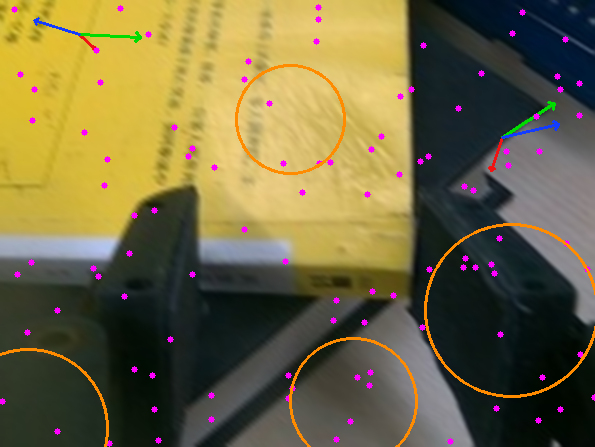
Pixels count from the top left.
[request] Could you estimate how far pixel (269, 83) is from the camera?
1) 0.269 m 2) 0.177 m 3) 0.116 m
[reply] 3
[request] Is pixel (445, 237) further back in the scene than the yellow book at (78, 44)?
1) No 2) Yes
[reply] 1
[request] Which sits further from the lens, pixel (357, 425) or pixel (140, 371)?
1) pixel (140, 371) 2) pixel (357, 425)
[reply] 2
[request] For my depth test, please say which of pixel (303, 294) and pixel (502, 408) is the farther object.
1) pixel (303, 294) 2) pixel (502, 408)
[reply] 1
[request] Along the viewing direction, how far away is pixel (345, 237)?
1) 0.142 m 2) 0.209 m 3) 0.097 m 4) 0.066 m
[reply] 3
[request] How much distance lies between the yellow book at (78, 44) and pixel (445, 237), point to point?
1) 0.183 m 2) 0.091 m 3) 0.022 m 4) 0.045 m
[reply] 2
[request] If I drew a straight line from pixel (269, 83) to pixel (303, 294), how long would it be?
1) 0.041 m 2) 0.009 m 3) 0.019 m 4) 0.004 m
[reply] 1
